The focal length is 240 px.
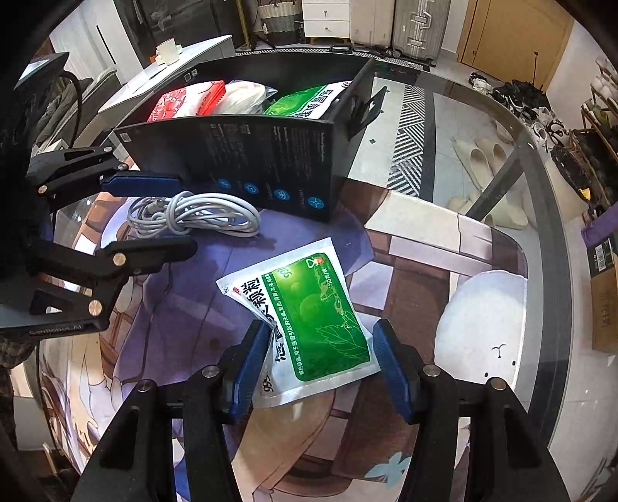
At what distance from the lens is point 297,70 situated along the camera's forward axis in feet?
0.485

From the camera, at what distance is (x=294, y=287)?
4.72 inches

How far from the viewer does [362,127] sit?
11.6 cm

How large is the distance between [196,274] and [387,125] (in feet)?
3.030

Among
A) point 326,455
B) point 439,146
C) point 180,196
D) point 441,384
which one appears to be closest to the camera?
point 441,384

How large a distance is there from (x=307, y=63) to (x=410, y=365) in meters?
0.216

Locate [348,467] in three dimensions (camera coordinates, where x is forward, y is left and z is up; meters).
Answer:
(0.098, -0.016, -0.113)

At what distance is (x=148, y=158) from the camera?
0.427ft

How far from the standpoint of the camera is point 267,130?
9.2 cm

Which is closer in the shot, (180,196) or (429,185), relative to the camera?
(180,196)

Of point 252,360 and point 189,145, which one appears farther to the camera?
point 189,145

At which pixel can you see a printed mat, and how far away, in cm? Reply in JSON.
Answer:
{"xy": [174, 309], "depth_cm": 13.3}

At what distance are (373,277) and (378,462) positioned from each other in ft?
0.369

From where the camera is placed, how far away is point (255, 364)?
8.8 centimetres

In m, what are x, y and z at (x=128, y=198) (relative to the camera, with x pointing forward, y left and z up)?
(0.172, 0.194, 0.070)

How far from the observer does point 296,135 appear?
3.58 inches

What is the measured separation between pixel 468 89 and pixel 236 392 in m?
0.454

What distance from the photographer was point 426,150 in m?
0.736
